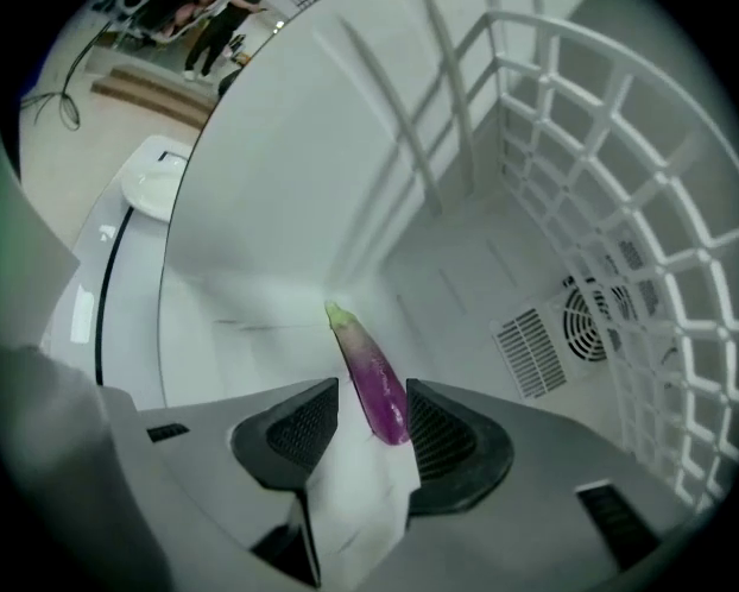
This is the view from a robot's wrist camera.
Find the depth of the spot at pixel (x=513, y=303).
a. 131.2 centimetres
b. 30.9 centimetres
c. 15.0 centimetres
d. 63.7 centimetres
c.
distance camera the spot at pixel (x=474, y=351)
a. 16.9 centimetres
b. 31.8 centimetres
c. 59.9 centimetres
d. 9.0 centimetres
a.
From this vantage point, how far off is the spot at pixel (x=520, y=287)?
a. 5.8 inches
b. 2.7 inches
a.
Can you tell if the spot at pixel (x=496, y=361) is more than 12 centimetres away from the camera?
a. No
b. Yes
b.
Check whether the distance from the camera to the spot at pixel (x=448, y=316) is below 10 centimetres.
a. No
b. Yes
a.
